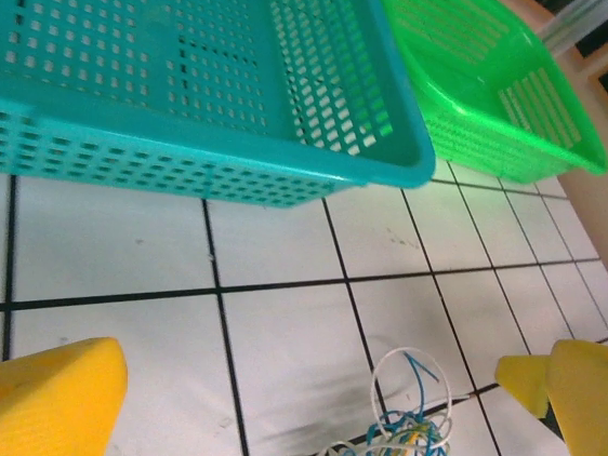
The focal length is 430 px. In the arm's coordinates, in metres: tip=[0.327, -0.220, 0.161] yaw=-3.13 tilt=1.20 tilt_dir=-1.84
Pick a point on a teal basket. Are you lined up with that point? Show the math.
Teal basket: pixel (228, 71)
Spot straight below the gripper: (135, 443)
Error right in the picture ≈ -0.001 m
Error up in the picture ≈ 0.259 m
Picture right, in the arm's axes = (cos(yaw), sin(yaw)) = (cos(-3.13), sin(-3.13)) = (-1.000, -0.012)
Picture up, in the arm's axes = (-sin(yaw), cos(yaw)) = (0.012, -1.000)
Move = error right * picture right + error up * picture up = -0.001 * (-1.000, -0.012) + 0.259 * (0.012, -1.000) = (0.004, -0.259) m
Goal = tip + move = (0.327, -0.220) + (0.004, -0.259) = (0.331, -0.479) m
Length of the move = sqrt(0.004^2 + (-0.259)^2) = 0.259 m
Lined up (within 0.02 m)? 0.259 >= 0.02, so no
